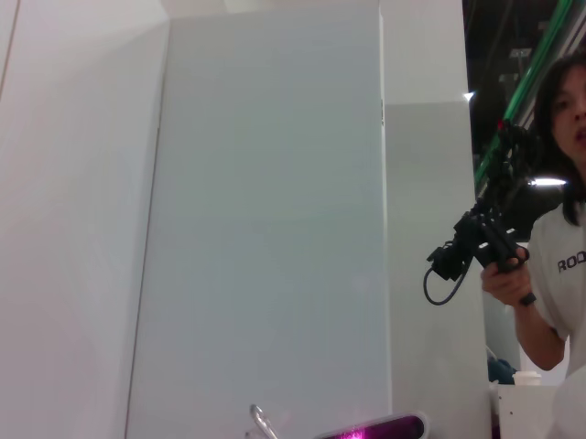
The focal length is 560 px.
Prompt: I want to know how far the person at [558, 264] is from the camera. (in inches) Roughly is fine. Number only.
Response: 42

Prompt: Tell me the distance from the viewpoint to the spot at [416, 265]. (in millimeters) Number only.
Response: 1979

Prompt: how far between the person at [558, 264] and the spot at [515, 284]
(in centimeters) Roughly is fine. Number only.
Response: 18

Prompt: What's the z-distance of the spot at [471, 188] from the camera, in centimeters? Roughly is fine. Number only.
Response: 202

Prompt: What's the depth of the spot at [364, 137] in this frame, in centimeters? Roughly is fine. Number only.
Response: 91

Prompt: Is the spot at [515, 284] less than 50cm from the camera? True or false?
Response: False

